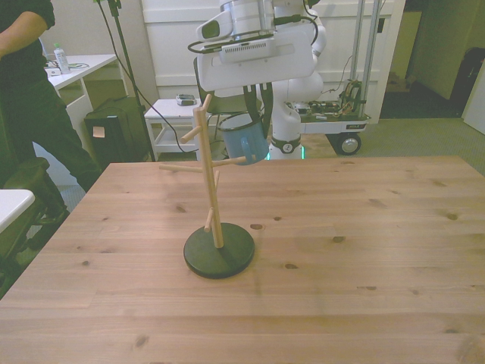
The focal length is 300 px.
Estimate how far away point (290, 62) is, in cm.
49.3
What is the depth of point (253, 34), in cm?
47.4
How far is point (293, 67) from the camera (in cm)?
49.5
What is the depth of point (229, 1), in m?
0.456
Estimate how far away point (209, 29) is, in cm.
48.2
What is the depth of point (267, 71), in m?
0.505
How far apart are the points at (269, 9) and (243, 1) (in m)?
0.043
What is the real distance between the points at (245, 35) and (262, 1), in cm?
5.2
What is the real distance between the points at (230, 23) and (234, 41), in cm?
3.4
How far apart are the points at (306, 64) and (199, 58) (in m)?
0.181
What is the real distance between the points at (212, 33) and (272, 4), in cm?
10.5
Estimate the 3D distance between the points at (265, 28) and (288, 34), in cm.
3.9
